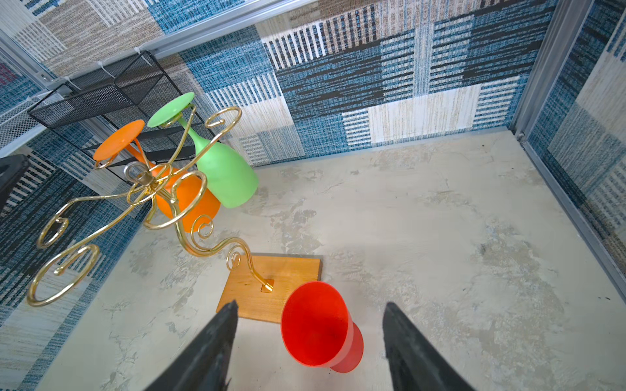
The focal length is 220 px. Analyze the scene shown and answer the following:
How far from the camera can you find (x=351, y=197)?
0.554 m

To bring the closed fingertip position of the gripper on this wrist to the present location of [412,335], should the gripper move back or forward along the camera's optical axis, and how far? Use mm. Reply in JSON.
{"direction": "back", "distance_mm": 20}

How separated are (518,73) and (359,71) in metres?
0.341

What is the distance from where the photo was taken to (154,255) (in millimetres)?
651

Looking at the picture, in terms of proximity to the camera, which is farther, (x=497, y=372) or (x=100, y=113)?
(x=100, y=113)

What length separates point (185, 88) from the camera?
2.003 feet

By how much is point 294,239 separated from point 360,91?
1.259ft

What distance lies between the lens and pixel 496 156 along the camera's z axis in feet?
1.636

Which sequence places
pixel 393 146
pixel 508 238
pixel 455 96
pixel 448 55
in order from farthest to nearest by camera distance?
1. pixel 393 146
2. pixel 455 96
3. pixel 448 55
4. pixel 508 238

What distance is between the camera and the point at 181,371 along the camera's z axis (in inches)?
2.39

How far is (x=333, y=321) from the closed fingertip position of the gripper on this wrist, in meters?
0.277

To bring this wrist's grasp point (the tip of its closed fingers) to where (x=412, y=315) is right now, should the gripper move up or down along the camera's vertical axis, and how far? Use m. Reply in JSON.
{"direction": "down", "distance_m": 0.142}

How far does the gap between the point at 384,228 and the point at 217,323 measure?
0.444 metres

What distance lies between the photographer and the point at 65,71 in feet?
1.982

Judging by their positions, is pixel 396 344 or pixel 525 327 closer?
pixel 396 344

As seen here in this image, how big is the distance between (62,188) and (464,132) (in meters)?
1.150

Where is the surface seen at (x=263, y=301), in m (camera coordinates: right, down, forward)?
(-0.092, 0.205, 0.442)

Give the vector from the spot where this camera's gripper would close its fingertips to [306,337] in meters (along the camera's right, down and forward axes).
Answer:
(-0.003, 0.135, 0.208)

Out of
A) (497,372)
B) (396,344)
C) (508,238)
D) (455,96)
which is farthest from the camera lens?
(455,96)

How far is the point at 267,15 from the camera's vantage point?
1.309 feet

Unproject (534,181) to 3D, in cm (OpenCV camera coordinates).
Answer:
(45.0, -2.1, 44.0)

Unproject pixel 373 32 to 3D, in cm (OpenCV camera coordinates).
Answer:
(13.4, -31.6, 46.2)

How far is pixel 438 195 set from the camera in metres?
0.485

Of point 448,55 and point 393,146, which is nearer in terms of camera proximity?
point 448,55

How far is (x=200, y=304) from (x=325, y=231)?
327mm

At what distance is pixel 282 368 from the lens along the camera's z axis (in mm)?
382

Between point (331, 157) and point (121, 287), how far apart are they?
690 millimetres
